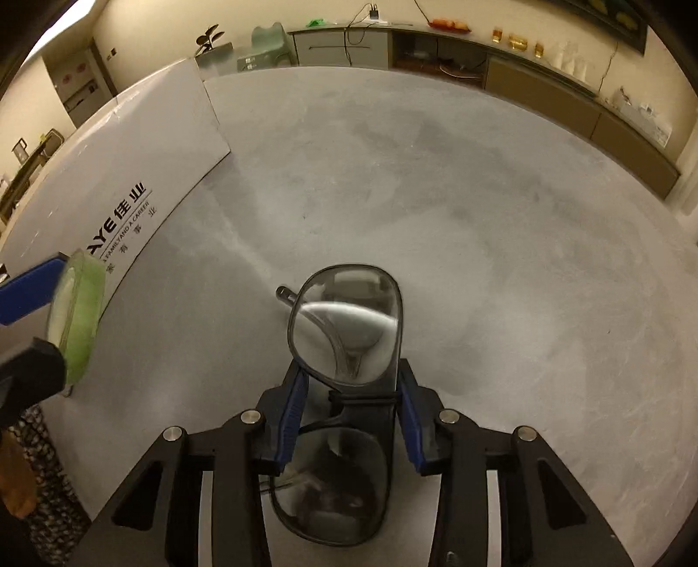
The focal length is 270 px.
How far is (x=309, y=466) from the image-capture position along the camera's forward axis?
0.089 metres

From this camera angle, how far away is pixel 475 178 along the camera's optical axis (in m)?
0.191

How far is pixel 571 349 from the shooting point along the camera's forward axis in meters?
0.122

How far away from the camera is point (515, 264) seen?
152 millimetres

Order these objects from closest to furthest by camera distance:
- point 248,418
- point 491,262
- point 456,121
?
point 248,418 → point 491,262 → point 456,121

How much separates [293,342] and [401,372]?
0.151ft

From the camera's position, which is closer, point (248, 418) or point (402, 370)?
point (248, 418)

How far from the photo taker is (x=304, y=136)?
0.778ft

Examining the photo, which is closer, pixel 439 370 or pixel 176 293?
pixel 439 370

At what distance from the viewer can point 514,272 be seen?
0.150 meters

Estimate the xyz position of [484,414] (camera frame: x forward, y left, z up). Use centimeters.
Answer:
(11.5, -7.0, -6.1)

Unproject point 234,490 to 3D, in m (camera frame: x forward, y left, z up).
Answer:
(0.047, 0.027, -0.046)

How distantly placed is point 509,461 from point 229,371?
5.55 inches

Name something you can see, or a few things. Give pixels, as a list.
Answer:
- dark-framed glasses (344, 323)

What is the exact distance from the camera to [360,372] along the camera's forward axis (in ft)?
0.330

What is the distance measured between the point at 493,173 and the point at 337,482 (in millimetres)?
247

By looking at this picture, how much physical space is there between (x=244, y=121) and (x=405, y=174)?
24.0 centimetres

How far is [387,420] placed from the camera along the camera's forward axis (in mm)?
94
